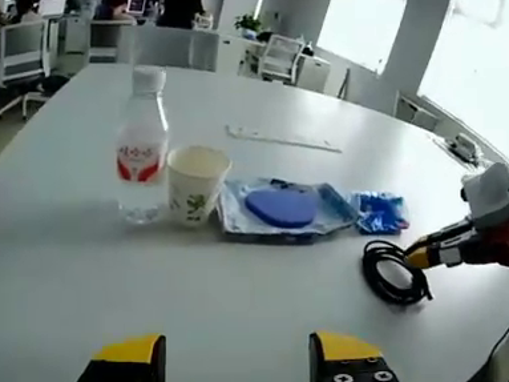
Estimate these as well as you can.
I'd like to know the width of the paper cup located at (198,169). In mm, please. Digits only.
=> 55
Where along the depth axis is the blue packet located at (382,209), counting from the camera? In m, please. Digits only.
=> 0.451
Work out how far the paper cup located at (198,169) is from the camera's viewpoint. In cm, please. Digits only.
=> 31.0
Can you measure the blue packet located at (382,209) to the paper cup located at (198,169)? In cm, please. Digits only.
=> 33.2
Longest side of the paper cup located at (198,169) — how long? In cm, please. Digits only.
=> 9.3
